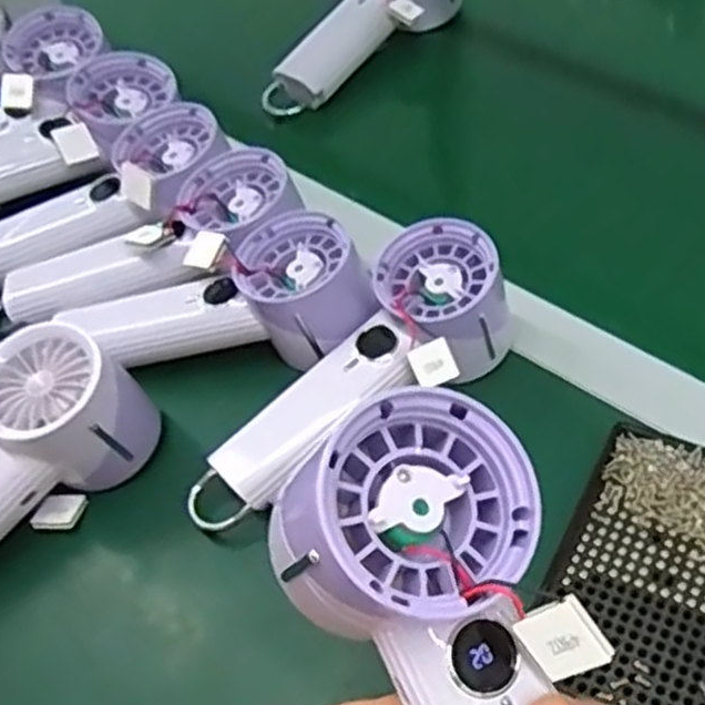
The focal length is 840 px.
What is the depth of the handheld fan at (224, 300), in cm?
45.1
